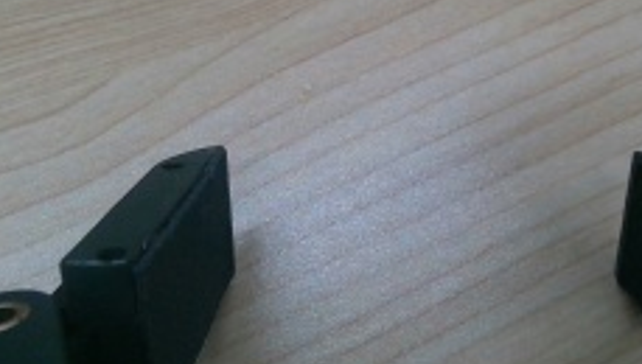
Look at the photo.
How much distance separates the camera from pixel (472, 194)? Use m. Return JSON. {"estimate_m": 0.110}
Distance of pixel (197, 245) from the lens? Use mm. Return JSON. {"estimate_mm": 80}
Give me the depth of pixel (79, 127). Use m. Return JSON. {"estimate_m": 0.122}
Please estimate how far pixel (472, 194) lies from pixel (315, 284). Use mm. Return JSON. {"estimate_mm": 33}
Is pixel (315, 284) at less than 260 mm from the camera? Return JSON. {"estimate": true}
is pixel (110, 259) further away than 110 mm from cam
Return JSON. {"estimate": false}
